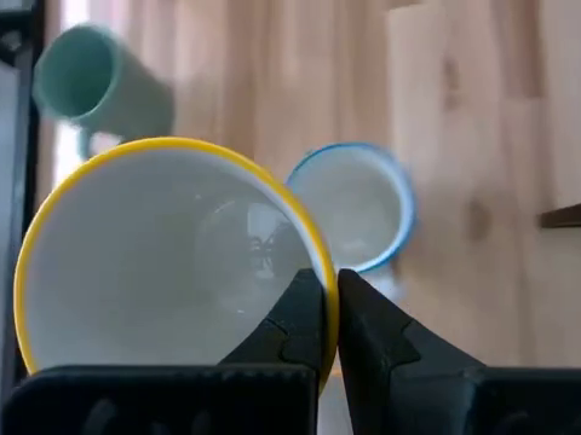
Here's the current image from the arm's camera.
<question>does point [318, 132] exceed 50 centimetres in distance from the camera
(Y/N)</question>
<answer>N</answer>
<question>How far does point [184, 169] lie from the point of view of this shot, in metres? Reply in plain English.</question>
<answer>The camera sees point [184, 169] at a depth of 0.112 metres.</answer>
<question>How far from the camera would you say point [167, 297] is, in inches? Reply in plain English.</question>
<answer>Looking through the camera, point [167, 297] is about 5.3 inches away.</answer>
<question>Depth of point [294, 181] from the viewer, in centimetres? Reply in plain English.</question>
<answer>Measured from the camera, point [294, 181] is 26.1 centimetres away.</answer>
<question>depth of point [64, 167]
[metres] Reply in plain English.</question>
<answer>Point [64, 167] has a depth from the camera of 0.457 metres.</answer>
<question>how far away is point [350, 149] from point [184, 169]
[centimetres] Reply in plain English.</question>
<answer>The distance separating point [184, 169] and point [350, 149] is roughly 16.0 centimetres.</answer>
